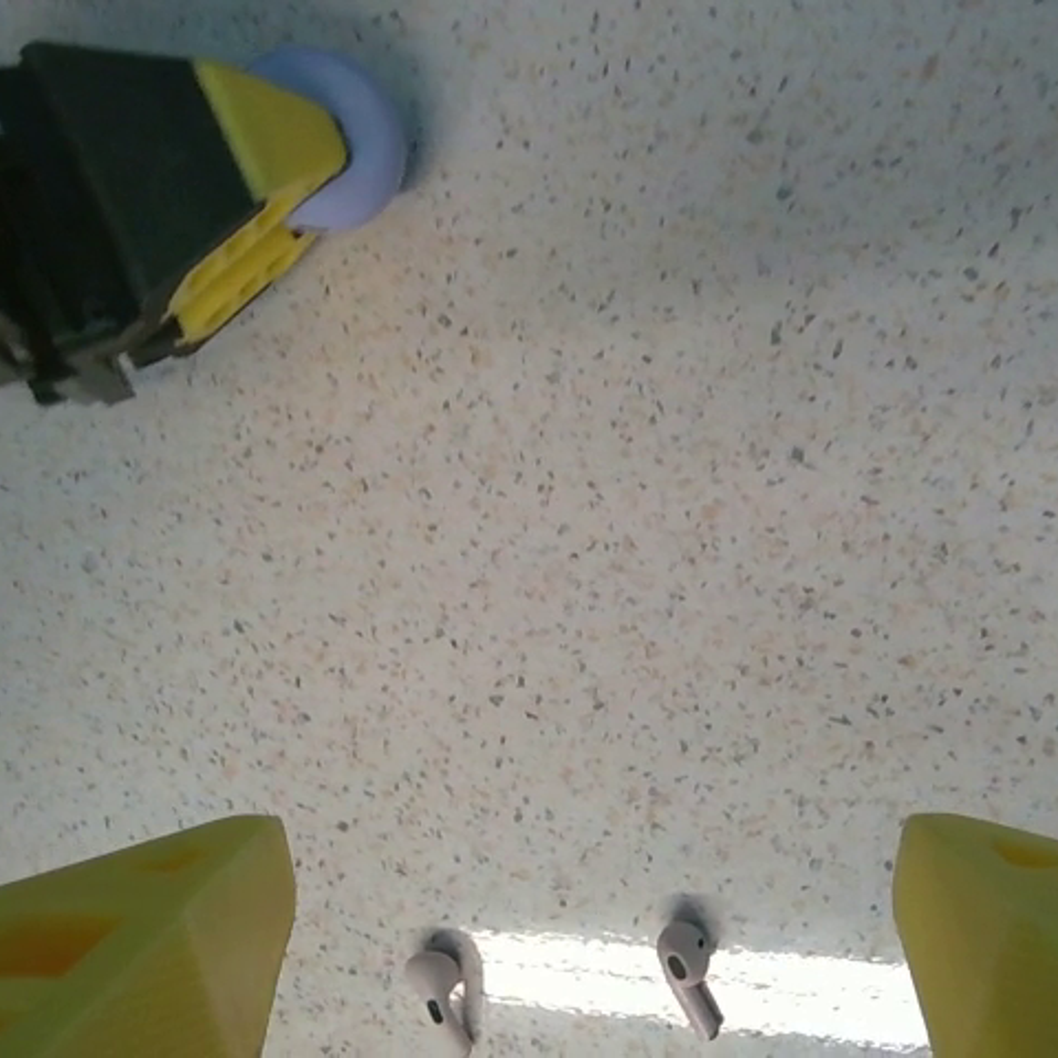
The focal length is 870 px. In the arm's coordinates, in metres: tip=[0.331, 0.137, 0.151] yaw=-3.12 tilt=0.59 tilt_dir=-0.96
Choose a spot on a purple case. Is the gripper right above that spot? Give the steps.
Purple case: at (362, 139)
Spot straight below the gripper: (780, 681)
Offset right in the image ≈ -0.104 m
Offset up in the image ≈ 0.147 m
Image right, in the arm's axes = (cos(yaw), sin(yaw)) = (cos(-3.12), sin(-3.12)) = (-1.000, -0.022)
Image up, in the arm's axes = (-sin(yaw), cos(yaw)) = (0.022, -1.000)
Move = offset right × image right + offset up × image up = -0.104 × (-1.000, -0.022) + 0.147 × (0.022, -1.000) = (0.107, -0.145) m
Goal = tip + move = (0.331, 0.137) + (0.107, -0.145) = (0.438, -0.008) m
Distance to move = √(0.107² + (-0.145)²) = 0.180 m
Lined up (within 0.02 m)? 0.180 ≥ 0.02, so no
